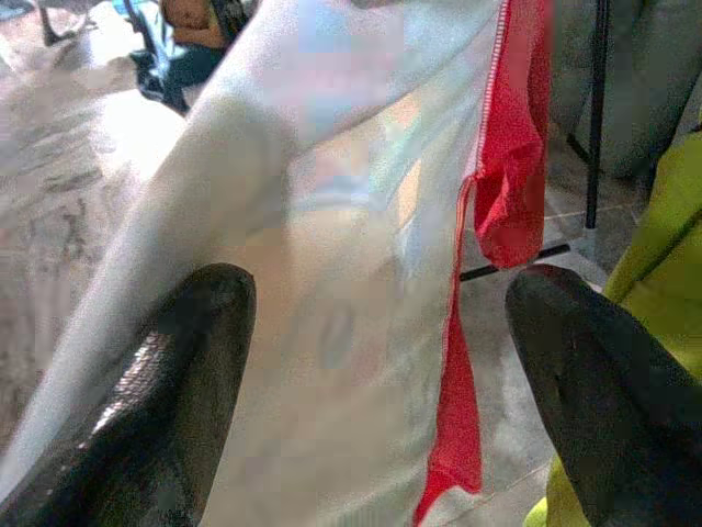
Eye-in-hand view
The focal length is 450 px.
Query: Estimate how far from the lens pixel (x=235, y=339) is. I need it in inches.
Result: 3.2 inches
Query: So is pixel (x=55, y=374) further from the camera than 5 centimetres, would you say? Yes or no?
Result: Yes
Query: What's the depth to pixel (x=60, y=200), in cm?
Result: 119.9 centimetres
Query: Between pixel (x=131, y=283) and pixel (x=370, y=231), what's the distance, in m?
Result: 0.097 metres
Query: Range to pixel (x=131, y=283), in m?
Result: 0.073 metres
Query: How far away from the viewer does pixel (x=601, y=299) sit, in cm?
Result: 7.8 centimetres
